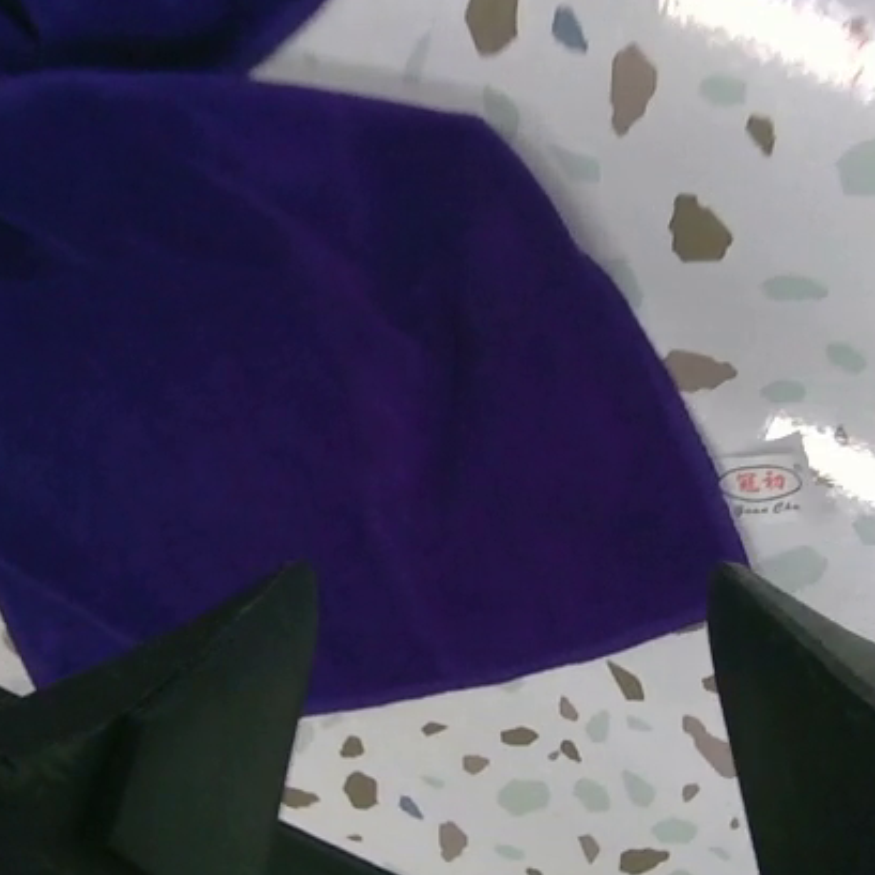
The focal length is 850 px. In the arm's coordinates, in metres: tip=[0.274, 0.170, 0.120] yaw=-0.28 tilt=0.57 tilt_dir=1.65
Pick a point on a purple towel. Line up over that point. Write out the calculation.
Purple towel: pixel (185, 334)
Going straight down, the gripper lands at: (595, 419)
Gap right in the picture ~ -0.134 m
Gap up in the picture ~ 0.021 m
Picture right, in the arm's axes = (cos(yaw), sin(yaw)) = (cos(-0.28), sin(-0.28)) = (0.961, -0.276)
Picture up, in the arm's axes = (-sin(yaw), cos(yaw)) = (0.276, 0.961)
Move = gap right * picture right + gap up * picture up = -0.134 * (0.961, -0.276) + 0.021 * (0.276, 0.961) = (-0.123, 0.057) m
Goal = tip + move = (0.274, 0.170) + (-0.123, 0.057) = (0.151, 0.227) m
Length of the move = sqrt((-0.123)**2 + 0.057**2) = 0.136 m
Already lined up (within 0.02 m)? 0.136 >= 0.02, so no
